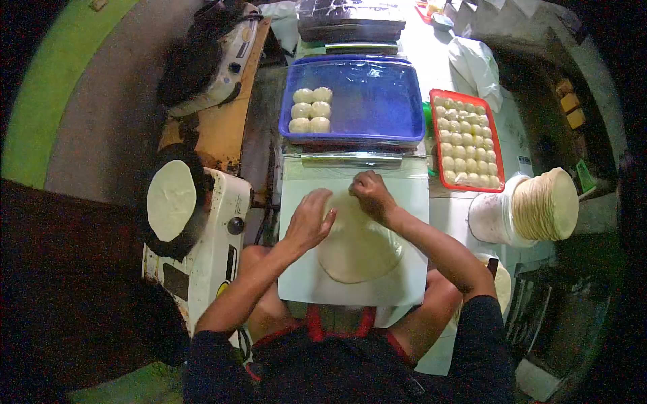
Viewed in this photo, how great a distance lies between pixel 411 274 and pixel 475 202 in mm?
689

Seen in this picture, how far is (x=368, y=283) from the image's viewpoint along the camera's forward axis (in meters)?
0.477

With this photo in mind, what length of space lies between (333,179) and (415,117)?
268 millimetres

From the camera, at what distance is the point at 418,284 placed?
0.456m

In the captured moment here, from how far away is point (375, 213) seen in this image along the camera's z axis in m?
0.445

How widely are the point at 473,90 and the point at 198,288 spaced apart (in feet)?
5.519

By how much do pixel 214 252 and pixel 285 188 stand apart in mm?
260

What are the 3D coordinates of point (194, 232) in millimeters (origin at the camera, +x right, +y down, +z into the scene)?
(-342, 85, 499)

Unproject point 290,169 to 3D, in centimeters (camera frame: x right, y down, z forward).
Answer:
(-7.2, -8.9, 54.9)

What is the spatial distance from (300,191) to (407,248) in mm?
316

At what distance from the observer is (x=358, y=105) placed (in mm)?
477

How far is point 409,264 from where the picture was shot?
1.558 ft

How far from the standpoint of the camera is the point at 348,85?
482mm

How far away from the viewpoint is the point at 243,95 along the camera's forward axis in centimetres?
64.7

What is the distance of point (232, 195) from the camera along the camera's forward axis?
20.74 inches

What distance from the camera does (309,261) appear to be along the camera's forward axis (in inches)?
20.50

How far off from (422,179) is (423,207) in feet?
0.242

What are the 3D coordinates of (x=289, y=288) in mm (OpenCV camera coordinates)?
(-72, 222, 498)
